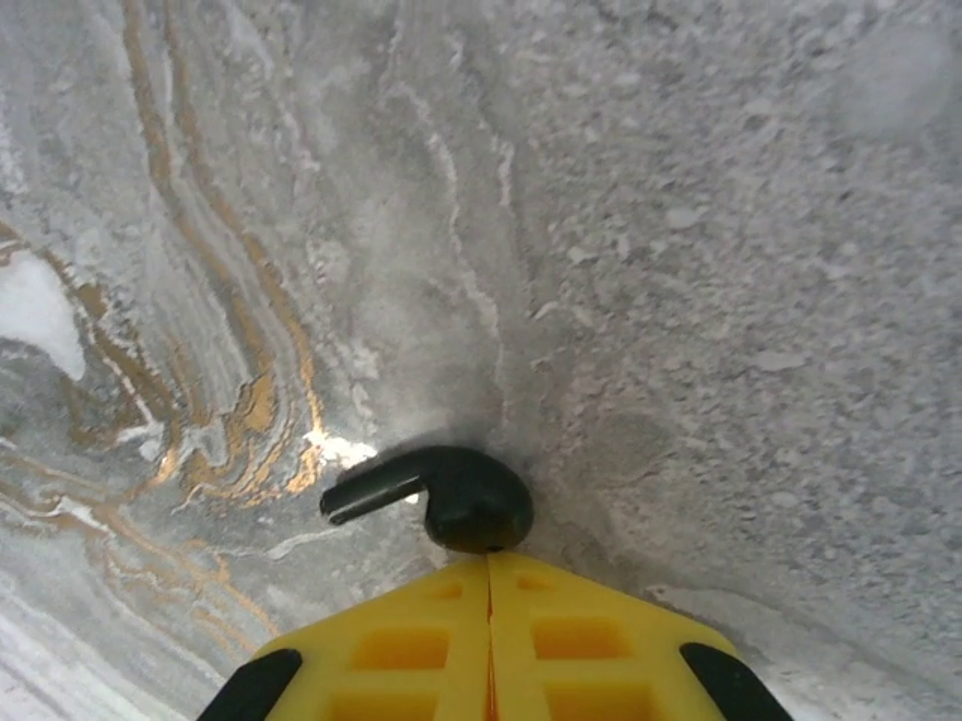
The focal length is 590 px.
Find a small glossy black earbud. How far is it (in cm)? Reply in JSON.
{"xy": [478, 502], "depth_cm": 8.4}
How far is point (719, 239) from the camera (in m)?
0.07
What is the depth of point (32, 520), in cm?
10.9
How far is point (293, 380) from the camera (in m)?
0.09
